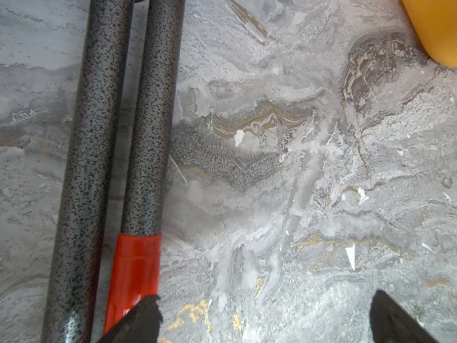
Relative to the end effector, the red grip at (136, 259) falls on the left.
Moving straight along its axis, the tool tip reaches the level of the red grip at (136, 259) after 4 cm.
